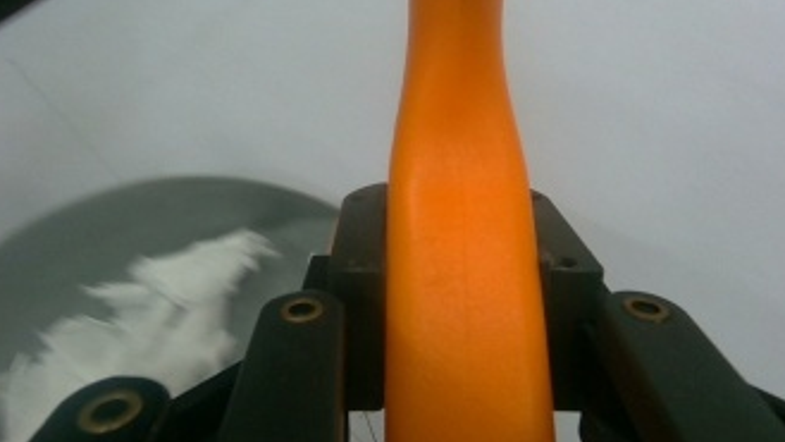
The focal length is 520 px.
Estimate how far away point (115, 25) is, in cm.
34.1
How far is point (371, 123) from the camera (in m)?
0.252
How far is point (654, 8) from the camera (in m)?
0.259
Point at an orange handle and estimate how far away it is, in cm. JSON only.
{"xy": [468, 378], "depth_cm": 6.8}
